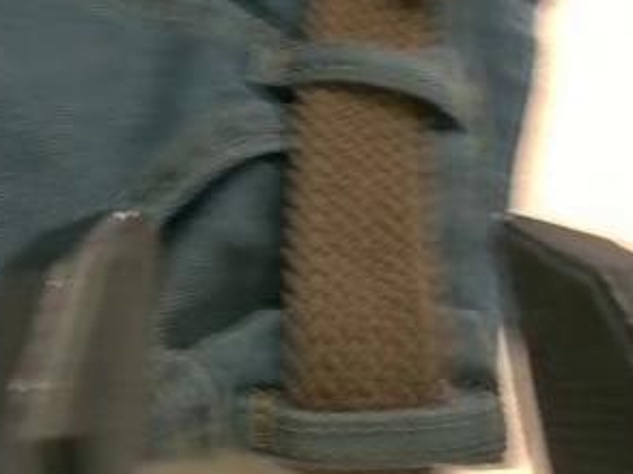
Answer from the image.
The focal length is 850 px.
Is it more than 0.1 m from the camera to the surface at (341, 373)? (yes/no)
Yes.
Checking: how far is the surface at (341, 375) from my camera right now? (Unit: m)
0.152 m.
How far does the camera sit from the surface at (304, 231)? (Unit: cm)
16.6 cm.
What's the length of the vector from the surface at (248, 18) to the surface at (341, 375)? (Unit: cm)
9.6 cm.
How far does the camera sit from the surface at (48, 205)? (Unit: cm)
17.2 cm.
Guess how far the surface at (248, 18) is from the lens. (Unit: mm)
204 mm.
